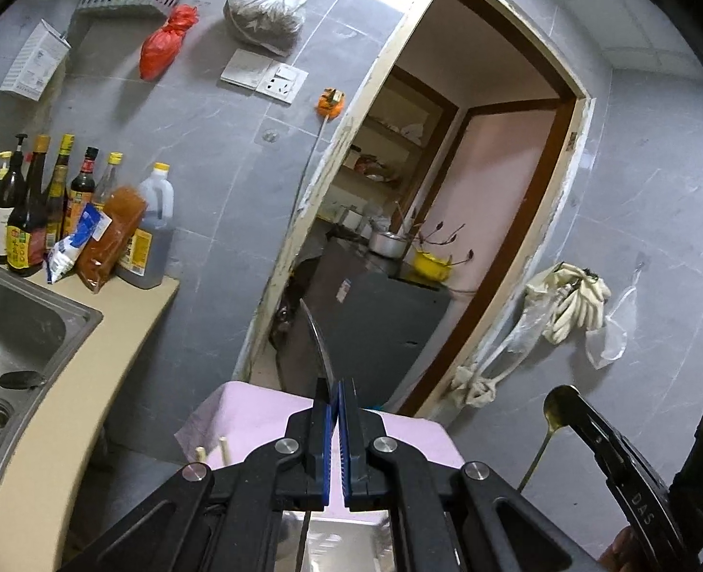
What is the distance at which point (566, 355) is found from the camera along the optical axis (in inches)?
29.58

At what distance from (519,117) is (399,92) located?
0.901m

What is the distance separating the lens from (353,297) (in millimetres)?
1189

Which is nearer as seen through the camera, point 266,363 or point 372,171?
point 266,363

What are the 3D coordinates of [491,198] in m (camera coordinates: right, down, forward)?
(0.717, -0.457, 1.359)

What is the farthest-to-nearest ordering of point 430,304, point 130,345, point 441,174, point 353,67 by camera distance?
1. point 441,174
2. point 430,304
3. point 353,67
4. point 130,345

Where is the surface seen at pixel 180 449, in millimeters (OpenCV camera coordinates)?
(-602, 568, 804)

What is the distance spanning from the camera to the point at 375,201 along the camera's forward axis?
208.0 cm

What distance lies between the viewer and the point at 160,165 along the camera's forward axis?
46.4cm

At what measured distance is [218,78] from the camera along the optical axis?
0.474 metres

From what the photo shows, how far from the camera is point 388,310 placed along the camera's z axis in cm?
126.3

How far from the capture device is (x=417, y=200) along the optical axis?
197.3cm

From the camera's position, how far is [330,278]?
1.418 meters

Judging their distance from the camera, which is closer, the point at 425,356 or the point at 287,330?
the point at 425,356

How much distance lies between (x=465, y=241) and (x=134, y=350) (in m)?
1.467

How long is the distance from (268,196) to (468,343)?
0.815 metres

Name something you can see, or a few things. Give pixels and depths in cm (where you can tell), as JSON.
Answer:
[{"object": "steel spoon", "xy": [317, 341]}, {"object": "small golden spoon", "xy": [553, 408], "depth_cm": 14.9}, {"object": "steel sink", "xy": [10, 322]}, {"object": "dark utensil", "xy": [5, 380]}]

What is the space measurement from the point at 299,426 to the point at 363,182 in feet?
6.785
